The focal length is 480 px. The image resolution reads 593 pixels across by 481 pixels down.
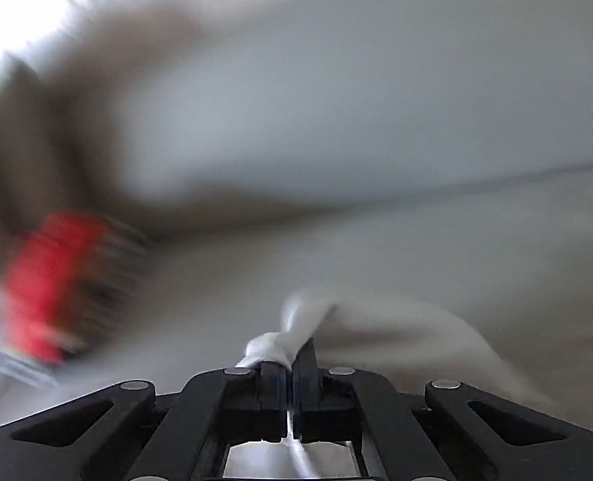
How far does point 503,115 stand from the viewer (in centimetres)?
42.4

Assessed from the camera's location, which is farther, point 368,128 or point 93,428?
point 368,128

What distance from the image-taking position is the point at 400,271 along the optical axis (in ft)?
1.492

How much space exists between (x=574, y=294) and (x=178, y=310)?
18.54 inches

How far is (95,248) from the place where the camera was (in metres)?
0.721

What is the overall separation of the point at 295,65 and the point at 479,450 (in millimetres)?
506

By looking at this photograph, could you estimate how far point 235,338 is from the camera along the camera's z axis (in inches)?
19.95

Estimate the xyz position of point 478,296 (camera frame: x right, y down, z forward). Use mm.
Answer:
(153, 46, 382)

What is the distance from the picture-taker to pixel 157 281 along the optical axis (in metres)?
0.703

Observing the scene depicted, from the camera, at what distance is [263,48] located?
534 mm

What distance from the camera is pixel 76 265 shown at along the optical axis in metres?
0.678

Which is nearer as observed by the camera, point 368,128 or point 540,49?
point 540,49

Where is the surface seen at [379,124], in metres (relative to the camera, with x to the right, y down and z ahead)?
(0.087, -0.122, 0.491)

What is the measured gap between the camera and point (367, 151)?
0.510 m

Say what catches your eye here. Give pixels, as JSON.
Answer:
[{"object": "shirt", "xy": [277, 343]}]

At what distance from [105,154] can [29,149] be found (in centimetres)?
19.2

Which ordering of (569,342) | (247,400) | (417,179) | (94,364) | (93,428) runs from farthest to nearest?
(94,364) > (417,179) > (569,342) > (247,400) > (93,428)

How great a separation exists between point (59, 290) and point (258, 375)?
640mm
